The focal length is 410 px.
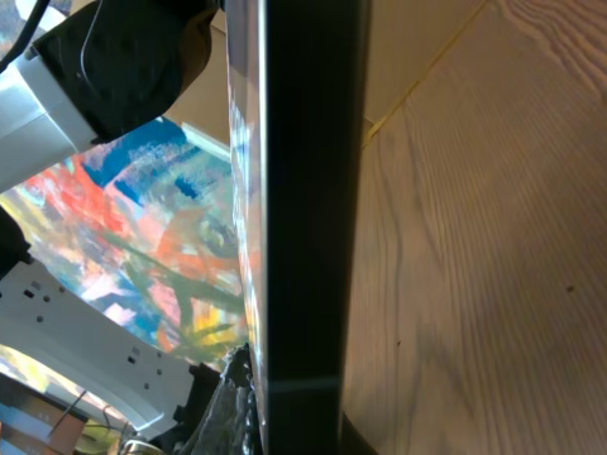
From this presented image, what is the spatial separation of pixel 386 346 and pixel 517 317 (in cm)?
14.9

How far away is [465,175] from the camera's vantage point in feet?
1.52

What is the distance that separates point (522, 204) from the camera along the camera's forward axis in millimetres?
366

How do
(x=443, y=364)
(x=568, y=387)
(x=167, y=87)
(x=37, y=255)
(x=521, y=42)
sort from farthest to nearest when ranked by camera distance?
(x=37, y=255) → (x=521, y=42) → (x=443, y=364) → (x=568, y=387) → (x=167, y=87)

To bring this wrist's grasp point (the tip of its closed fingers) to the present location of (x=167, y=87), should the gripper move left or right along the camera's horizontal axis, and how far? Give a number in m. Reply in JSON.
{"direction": "left", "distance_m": 0.056}

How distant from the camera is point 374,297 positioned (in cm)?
50.1

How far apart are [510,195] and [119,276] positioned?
1.08 m

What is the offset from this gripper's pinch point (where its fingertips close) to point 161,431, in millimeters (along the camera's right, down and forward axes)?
(-120, 152, 267)

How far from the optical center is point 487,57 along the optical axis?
0.55 metres

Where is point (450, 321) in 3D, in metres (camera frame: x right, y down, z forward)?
(0.126, 0.082, 0.371)

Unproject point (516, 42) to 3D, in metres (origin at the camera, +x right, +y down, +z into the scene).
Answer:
(0.250, -0.220, 0.510)

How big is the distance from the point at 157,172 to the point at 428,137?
61.6cm

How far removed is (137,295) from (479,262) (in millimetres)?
1082

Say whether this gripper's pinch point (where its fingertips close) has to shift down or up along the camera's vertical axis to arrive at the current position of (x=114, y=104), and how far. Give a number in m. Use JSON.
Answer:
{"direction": "up", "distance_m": 0.094}

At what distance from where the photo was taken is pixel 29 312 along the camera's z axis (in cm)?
31.3

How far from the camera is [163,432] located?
14.26 inches

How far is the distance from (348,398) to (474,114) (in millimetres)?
360

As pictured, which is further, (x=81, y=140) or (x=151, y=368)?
(x=151, y=368)

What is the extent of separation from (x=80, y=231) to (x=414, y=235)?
3.095 ft

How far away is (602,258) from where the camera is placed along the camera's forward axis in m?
0.28

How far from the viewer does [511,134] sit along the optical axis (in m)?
0.43

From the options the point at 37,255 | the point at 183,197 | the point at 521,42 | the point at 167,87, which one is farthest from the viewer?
the point at 37,255

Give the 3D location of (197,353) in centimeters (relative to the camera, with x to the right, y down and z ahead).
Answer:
(-36.1, 42.9, 136.9)

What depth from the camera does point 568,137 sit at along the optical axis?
359 millimetres

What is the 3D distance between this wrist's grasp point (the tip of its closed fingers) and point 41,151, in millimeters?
196

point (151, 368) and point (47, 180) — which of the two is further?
point (47, 180)

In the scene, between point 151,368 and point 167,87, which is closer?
point 167,87
